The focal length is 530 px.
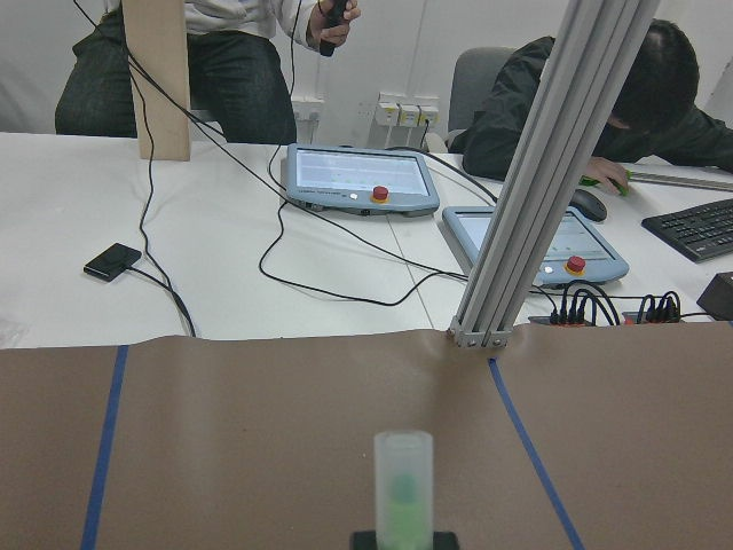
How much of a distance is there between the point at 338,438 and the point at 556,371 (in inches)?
10.87

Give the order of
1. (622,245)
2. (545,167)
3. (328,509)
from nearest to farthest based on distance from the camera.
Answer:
(328,509), (545,167), (622,245)

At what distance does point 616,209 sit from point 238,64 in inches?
37.39

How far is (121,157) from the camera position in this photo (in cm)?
104.5

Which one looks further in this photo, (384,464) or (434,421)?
(434,421)

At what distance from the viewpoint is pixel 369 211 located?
3.296 ft

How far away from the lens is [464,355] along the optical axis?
2.020ft

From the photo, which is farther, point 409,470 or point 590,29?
point 590,29

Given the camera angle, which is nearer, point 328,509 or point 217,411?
point 328,509

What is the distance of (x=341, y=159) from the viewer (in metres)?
1.115

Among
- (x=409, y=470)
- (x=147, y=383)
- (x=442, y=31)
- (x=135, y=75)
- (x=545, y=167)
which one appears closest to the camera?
(x=409, y=470)

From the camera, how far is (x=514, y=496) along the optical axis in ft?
1.606

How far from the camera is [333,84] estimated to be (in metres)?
2.384

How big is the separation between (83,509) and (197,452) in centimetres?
9.6

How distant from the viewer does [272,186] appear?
1.049 meters

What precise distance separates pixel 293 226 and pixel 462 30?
1.787 meters

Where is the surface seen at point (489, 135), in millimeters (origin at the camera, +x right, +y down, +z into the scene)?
(275, -316, 1188)

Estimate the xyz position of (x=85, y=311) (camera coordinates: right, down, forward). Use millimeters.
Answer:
(-383, 46, 724)

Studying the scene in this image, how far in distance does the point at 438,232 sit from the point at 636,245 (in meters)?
0.423

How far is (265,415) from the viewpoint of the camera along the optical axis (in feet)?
1.688

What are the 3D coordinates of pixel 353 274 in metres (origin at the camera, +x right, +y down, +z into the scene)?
(-0.022, -0.005, 0.877)

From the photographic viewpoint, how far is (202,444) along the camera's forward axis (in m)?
0.481

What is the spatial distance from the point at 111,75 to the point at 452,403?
104.4cm
